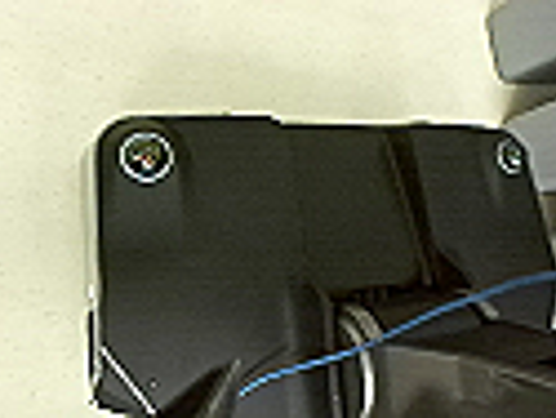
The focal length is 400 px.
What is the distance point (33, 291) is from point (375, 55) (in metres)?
0.853

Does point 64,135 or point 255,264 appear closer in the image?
point 255,264

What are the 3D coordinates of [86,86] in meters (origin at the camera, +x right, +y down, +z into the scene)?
(-0.336, -0.216, 0.728)

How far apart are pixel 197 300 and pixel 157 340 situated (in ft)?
0.179

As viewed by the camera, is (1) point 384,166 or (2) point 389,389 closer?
(2) point 389,389

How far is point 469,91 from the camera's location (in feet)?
3.355

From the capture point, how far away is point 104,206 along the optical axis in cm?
42.7

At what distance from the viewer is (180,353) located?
1.369 feet

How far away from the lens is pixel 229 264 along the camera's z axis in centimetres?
44.9

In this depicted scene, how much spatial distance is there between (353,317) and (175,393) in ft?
0.633

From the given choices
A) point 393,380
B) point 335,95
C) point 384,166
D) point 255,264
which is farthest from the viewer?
point 335,95

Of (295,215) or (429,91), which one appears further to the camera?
(429,91)

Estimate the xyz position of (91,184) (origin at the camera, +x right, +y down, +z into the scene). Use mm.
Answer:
(-202, -27, 448)

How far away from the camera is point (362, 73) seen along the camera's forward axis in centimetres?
93.8

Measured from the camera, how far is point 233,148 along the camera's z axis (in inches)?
18.91

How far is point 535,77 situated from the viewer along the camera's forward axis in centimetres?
96.9

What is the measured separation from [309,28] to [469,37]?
463 millimetres

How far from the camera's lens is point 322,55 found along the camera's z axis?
90.7cm

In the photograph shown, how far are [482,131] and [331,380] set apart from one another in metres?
0.443

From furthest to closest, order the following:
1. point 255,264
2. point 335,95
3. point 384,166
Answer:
point 335,95, point 384,166, point 255,264

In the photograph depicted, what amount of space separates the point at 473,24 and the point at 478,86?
0.584ft

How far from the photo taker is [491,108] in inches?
40.61

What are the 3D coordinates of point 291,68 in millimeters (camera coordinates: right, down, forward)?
(30, -304, 875)
